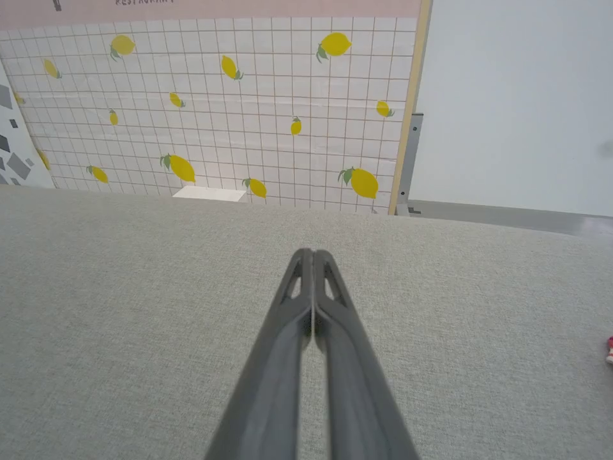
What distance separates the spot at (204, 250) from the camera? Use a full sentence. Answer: The camera sees the spot at (204, 250) at a depth of 0.360 m.
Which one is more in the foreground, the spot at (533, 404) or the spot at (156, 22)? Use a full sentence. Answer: Of the spot at (533, 404) and the spot at (156, 22), the camera is closer to the spot at (533, 404).
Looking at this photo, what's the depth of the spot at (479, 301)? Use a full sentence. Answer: The distance between the lens and the spot at (479, 301) is 0.298 m.
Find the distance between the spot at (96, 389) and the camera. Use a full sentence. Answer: The depth at the spot at (96, 389) is 0.221 m.
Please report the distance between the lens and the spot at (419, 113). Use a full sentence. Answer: The spot at (419, 113) sits 0.946 m from the camera.
